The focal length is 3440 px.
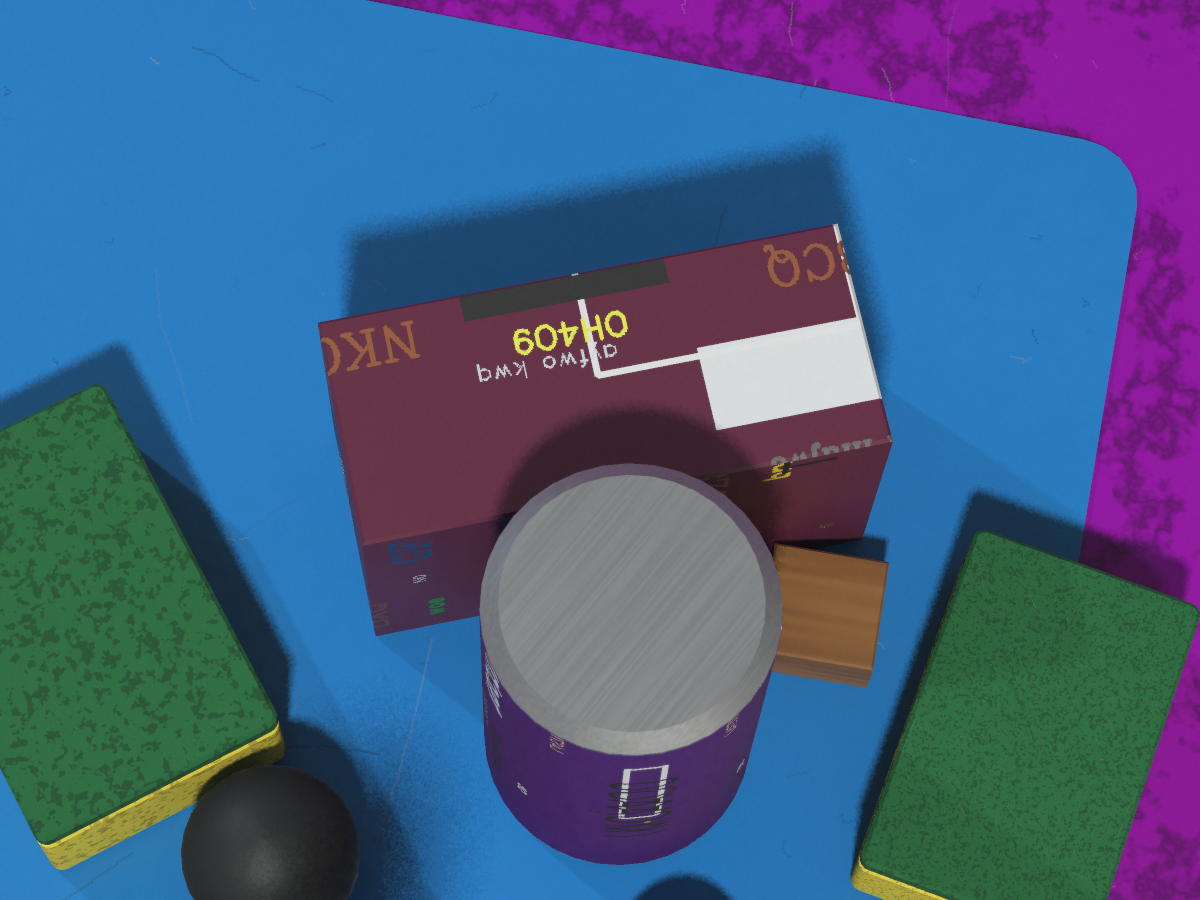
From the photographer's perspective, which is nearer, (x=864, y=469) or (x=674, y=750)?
(x=674, y=750)

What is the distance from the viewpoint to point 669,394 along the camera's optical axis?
80.5cm

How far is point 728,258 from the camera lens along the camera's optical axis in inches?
32.15

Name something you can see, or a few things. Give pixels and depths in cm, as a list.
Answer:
- can [625,660]: 73.9 cm
- ball [270,839]: 80.5 cm

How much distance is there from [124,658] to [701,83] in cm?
22.4

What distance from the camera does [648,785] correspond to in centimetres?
76.5

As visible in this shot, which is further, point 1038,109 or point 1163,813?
point 1038,109

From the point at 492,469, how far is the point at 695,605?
77 millimetres

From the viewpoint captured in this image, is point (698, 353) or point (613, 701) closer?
point (613, 701)

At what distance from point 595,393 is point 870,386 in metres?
0.07

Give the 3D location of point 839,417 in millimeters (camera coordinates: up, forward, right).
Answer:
(8, 804, 56)

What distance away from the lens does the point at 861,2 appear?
3.044ft

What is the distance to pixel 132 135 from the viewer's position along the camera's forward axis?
909 millimetres

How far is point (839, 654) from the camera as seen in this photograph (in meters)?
0.85

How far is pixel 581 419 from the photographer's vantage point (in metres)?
0.80

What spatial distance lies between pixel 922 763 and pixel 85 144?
0.28 metres

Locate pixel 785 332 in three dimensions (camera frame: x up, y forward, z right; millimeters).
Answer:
(28, 811, 44)

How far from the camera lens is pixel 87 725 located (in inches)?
32.31
